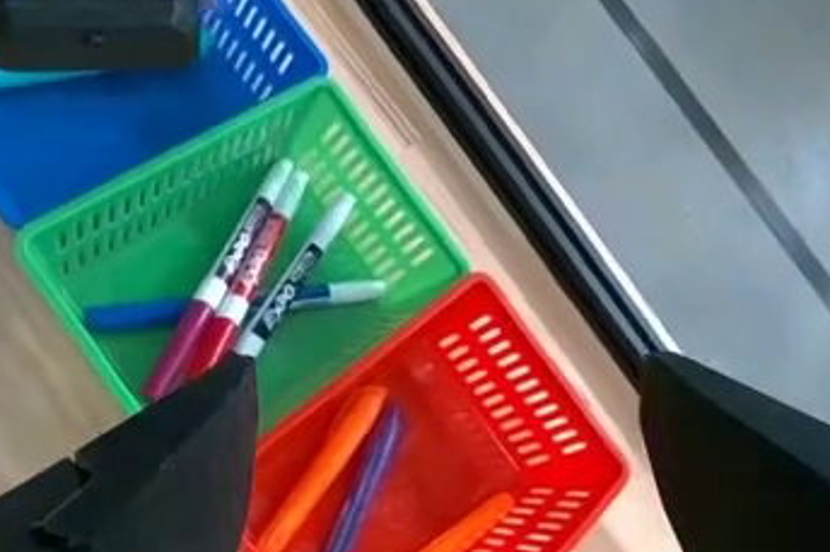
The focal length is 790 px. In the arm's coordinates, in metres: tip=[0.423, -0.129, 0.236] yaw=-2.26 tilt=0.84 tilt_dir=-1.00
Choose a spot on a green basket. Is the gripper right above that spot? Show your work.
Green basket: at (242, 251)
Going straight down, the gripper lands at: (219, 534)
Offset right in the picture ≈ -0.004 m
Offset up in the picture ≈ 0.116 m
Picture right, in the arm's axes = (cos(yaw), sin(yaw)) = (cos(-2.26), sin(-2.26)) = (-0.636, -0.772)
Picture up, in the arm's axes = (-sin(yaw), cos(yaw)) = (0.772, -0.636)
Move = offset right × picture right + offset up × picture up = -0.004 × (-0.636, -0.772) + 0.116 × (0.772, -0.636) = (0.092, -0.071) m
Goal = tip + move = (0.423, -0.129) + (0.092, -0.071) = (0.515, -0.200) m
Length of the move = √(0.092² + (-0.071)²) = 0.116 m
Lined up (within 0.02 m)? 0.116 ≥ 0.02, so no
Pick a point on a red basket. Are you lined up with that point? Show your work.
Red basket: at (421, 447)
Going straight down, the gripper lands at: (219, 534)
Offset right in the picture ≈ 0.090 m
Offset up in the picture ≈ 0.042 m
Picture right, in the arm's axes = (cos(yaw), sin(yaw)) = (cos(-2.26), sin(-2.26)) = (-0.636, -0.772)
Picture up, in the arm's axes = (-sin(yaw), cos(yaw)) = (0.772, -0.636)
Move = offset right × picture right + offset up × picture up = 0.090 × (-0.636, -0.772) + 0.042 × (0.772, -0.636) = (-0.025, -0.096) m
Goal = tip + move = (0.423, -0.129) + (-0.025, -0.096) = (0.398, -0.225) m
Length of the move = √((-0.025)² + (-0.096)²) = 0.099 m
Lined up (within 0.02 m)? 0.099 ≥ 0.02, so no
